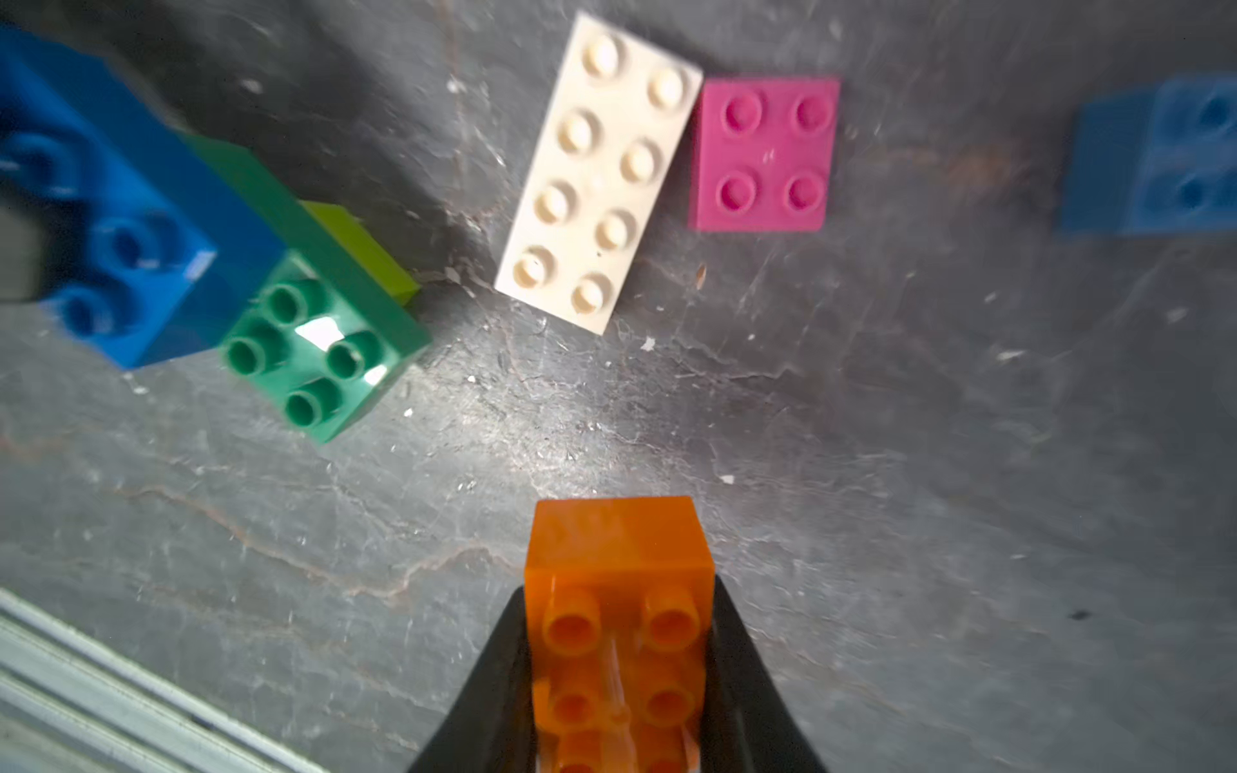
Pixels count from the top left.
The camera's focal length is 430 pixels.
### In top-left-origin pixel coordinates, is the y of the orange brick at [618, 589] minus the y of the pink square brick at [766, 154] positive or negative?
positive

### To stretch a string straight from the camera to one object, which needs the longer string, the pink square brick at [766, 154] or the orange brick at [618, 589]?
the pink square brick

